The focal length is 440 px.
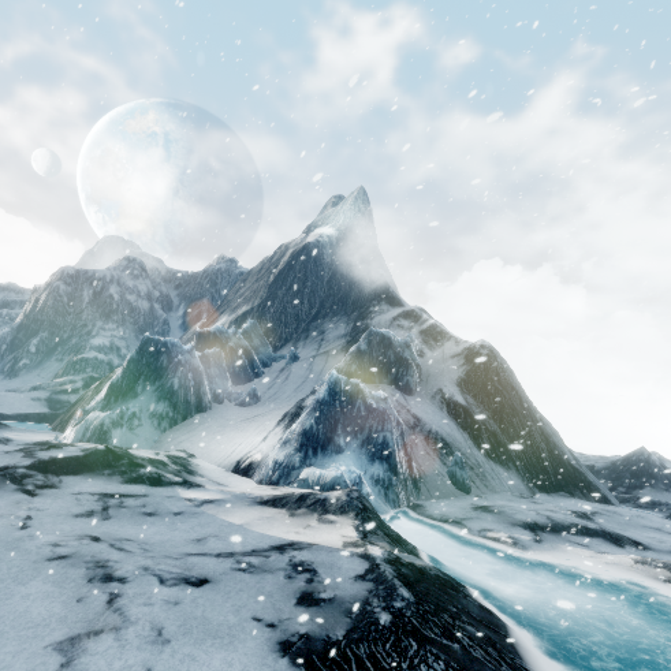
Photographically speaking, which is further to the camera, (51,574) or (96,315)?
(96,315)

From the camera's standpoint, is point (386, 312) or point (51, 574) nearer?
point (51, 574)

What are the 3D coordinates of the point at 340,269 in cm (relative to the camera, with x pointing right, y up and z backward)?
(38, 726, -5117)

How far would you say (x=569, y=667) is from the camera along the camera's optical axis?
306 inches

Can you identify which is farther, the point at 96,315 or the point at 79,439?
the point at 96,315

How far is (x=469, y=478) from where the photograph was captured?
78.9 feet

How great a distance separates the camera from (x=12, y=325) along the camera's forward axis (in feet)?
211

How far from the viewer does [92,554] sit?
8.11m

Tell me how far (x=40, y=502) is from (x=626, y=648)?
14272 millimetres

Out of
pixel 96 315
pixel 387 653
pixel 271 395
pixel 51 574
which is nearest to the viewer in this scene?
pixel 387 653

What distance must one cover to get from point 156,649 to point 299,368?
105 ft

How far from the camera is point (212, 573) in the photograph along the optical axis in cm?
782

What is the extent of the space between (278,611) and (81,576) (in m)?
3.72

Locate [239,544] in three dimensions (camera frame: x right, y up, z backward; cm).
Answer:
(-235, -512, -1007)

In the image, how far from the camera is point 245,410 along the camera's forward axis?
95.4ft

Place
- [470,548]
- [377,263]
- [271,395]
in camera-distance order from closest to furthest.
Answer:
[470,548]
[271,395]
[377,263]

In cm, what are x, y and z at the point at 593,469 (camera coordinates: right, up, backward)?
(2293, -1221, -4058)

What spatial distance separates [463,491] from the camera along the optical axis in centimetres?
2309

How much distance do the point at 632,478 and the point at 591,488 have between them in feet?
38.6

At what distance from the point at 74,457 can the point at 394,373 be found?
70.5ft

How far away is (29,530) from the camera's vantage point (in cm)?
887

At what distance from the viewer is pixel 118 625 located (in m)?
5.77

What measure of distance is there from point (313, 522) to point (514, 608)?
5353 mm
